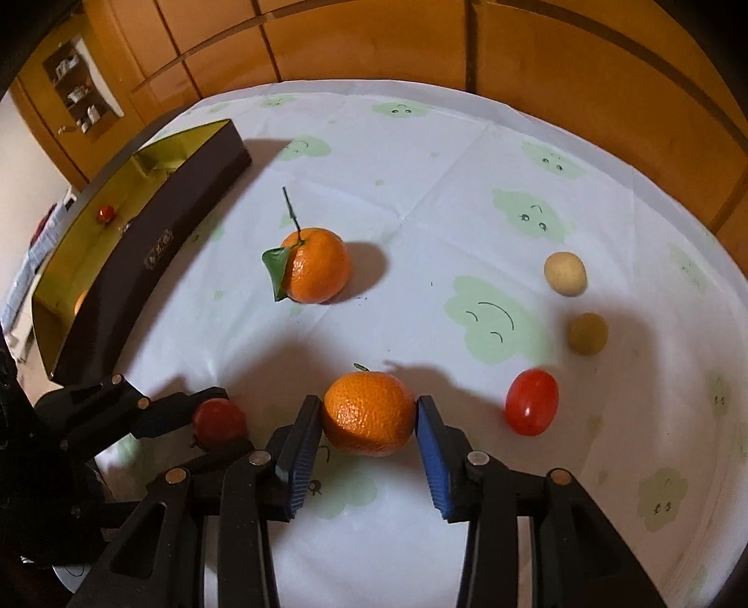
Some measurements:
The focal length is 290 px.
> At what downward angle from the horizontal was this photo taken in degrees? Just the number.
62
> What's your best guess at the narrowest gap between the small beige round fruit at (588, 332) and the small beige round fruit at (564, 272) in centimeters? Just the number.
1.7
